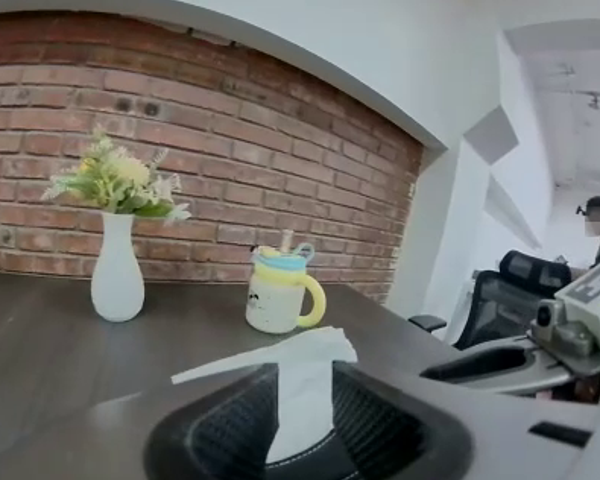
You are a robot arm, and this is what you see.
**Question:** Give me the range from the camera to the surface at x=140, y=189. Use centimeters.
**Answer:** The camera is 34.1 cm from the surface at x=140, y=189.

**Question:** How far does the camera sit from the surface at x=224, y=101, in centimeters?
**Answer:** Somewhere near 56.8 cm.

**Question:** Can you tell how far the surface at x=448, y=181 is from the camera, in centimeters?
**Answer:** The camera is 89.0 cm from the surface at x=448, y=181.

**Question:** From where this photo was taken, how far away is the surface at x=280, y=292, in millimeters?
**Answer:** I'd say 442 mm.

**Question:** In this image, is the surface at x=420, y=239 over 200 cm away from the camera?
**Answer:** no

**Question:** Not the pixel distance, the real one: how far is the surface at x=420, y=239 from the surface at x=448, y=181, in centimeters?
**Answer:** About 29.3 cm apart.

